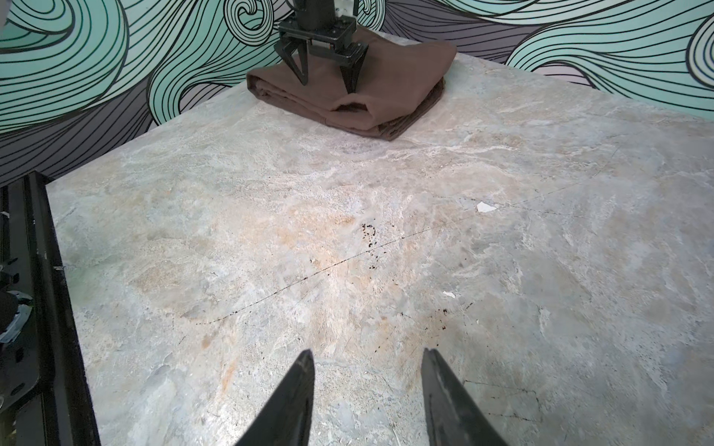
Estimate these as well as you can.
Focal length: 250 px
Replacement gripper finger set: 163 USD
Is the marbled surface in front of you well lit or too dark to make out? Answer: It is well lit, and its marbled pattern is easy to make out.
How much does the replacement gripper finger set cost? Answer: 163 USD
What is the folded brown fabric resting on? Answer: The marbled tabletop
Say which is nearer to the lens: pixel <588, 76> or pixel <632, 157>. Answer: Pixel <632, 157>.
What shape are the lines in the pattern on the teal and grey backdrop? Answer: They are curved, forming waves and spirals.
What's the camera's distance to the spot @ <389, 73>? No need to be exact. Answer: Roughly 438 mm.
